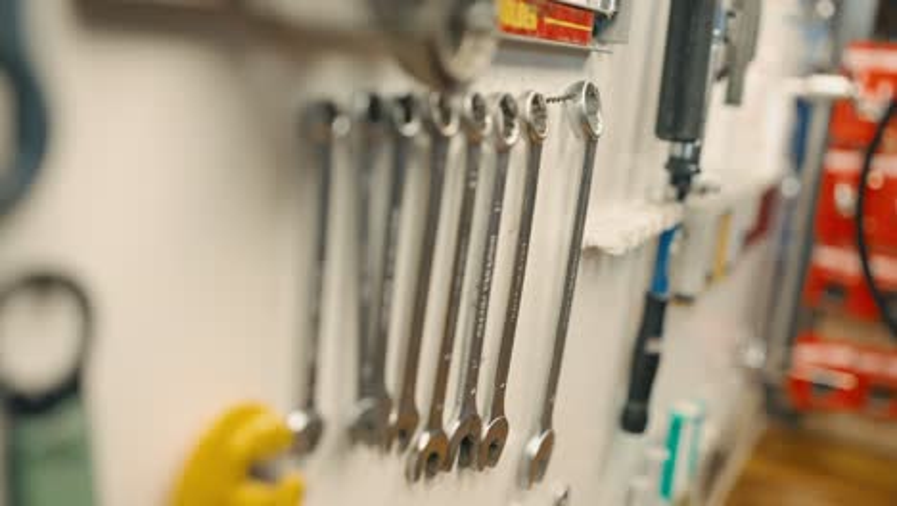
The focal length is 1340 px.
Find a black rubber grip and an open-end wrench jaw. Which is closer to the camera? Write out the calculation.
Black rubber grip: at (644, 365), depth ≈ 93.6 cm
Open-end wrench jaw: at (537, 459), depth ≈ 80.6 cm
Comparison: 80.6 < 93.6
Closer to the camera: open-end wrench jaw
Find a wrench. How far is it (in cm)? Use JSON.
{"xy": [591, 142], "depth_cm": 76.4}
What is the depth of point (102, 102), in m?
0.522
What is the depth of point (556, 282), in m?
0.793
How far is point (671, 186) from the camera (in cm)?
94.7
